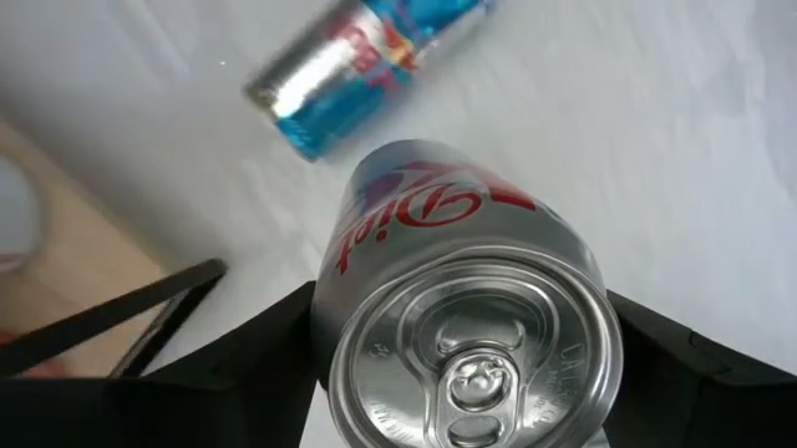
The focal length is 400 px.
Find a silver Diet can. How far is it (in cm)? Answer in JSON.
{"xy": [467, 336], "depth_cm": 7.6}
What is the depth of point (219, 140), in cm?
23.9
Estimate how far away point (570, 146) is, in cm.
23.4
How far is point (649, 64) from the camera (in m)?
0.228
